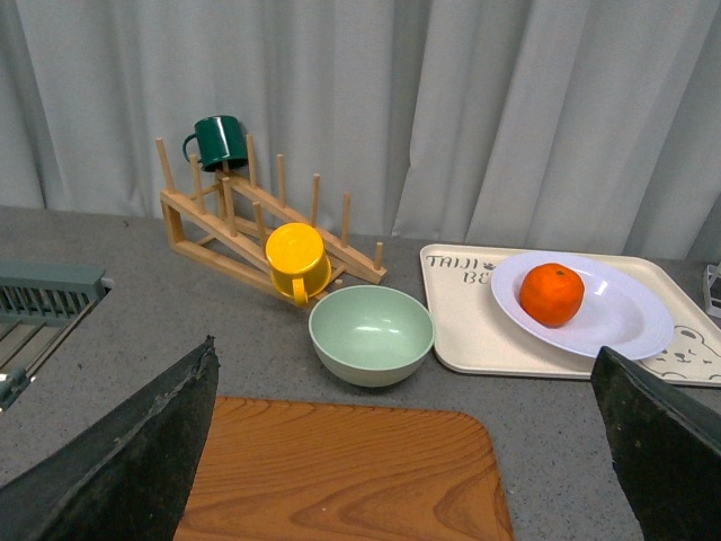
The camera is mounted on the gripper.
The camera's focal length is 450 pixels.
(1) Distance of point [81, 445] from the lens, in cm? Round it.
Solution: 7 cm
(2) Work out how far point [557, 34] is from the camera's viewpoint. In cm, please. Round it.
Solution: 57 cm
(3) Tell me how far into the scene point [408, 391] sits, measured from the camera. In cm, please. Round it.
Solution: 48 cm
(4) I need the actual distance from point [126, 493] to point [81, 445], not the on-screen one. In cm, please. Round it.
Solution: 1 cm
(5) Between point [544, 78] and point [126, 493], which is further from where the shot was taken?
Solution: Point [544, 78]
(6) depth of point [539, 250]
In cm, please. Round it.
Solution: 76 cm
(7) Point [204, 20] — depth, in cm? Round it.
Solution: 60 cm
